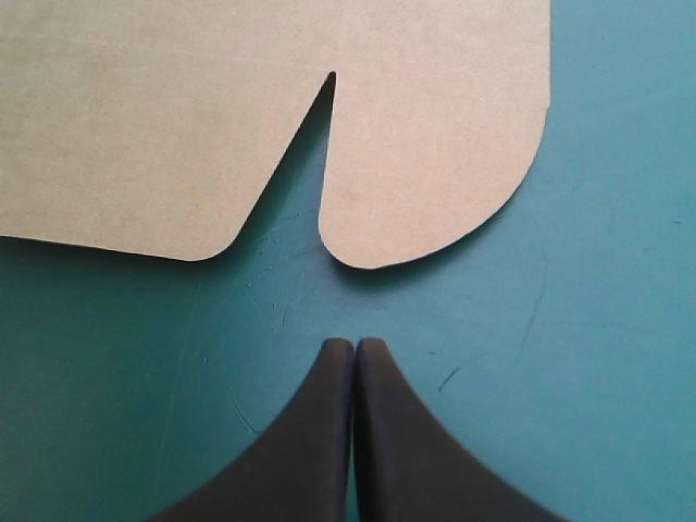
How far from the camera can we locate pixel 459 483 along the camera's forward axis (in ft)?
0.222

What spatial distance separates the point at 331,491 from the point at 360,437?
3.1 cm

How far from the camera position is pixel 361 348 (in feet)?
0.365

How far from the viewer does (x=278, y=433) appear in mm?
80

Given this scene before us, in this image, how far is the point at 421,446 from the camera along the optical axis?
0.077m

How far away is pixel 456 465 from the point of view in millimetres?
72

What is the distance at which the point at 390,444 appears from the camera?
7.8 cm

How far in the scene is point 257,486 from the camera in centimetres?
6.6

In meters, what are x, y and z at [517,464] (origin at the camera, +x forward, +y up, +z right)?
(0.162, -0.069, 0.051)

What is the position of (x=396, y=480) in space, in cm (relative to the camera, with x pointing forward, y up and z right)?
(6.8, -3.1, 0.6)

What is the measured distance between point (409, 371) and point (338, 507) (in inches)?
4.63

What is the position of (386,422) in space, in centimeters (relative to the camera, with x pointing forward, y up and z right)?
(8.4, -2.9, 0.6)

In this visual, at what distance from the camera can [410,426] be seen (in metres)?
0.083

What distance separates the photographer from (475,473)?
71 millimetres
